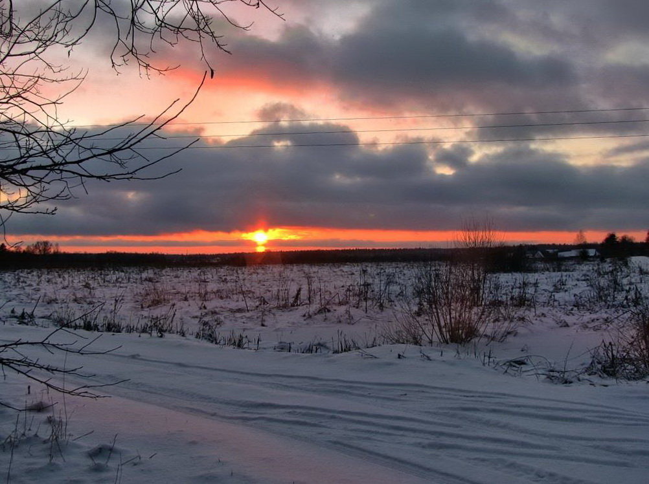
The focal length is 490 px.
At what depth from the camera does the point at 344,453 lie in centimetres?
423

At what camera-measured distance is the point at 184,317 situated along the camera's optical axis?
55.4ft

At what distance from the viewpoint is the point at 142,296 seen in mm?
21594

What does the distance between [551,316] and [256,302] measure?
424 inches

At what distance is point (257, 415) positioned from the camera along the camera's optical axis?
17.4 feet

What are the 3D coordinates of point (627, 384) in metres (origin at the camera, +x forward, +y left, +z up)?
(6.89, -4.28, -2.02)

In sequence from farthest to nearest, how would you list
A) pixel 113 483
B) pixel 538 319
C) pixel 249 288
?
pixel 249 288
pixel 538 319
pixel 113 483

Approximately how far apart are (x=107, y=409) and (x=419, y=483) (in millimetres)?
3422

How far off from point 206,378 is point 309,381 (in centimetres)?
147

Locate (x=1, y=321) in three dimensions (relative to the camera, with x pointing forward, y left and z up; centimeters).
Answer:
(1272, 841, -208)

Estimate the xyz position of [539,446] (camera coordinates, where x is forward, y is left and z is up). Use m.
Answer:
(4.42, -1.94, -1.85)

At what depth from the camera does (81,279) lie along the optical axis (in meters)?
29.2

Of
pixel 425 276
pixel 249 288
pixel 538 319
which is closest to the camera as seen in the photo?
pixel 425 276

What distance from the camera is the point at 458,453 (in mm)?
4262

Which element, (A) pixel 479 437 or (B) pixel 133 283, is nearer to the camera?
(A) pixel 479 437

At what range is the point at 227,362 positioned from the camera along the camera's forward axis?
327 inches

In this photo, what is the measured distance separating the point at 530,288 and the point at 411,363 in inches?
580

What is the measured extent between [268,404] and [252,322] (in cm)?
1076

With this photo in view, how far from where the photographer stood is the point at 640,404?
5773 mm

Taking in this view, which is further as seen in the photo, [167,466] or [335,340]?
[335,340]

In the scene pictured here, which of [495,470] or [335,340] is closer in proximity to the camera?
[495,470]

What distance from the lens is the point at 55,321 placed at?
13.6 metres

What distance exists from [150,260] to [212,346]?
5242 cm
